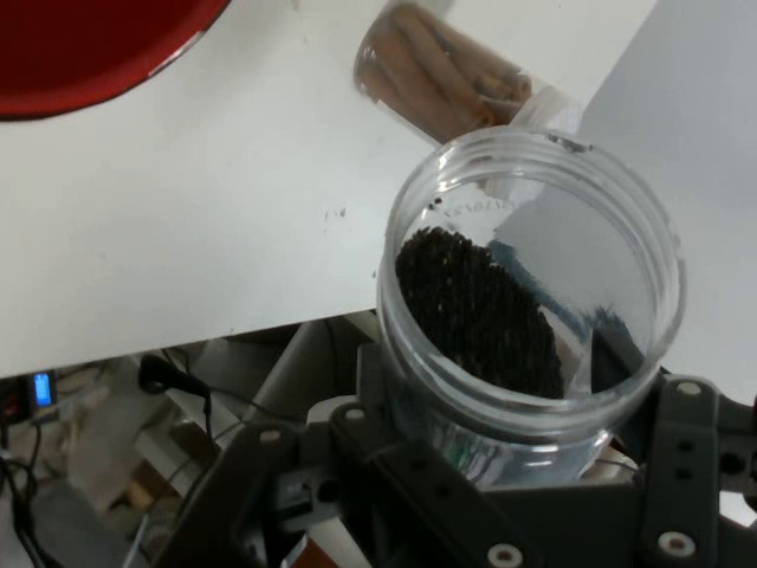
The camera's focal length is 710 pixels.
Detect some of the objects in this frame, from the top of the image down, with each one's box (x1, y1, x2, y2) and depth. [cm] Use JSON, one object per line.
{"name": "red plate", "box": [0, 0, 229, 120], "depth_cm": 21.2}
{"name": "cinnamon stick jar", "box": [355, 4, 533, 143], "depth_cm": 39.6}

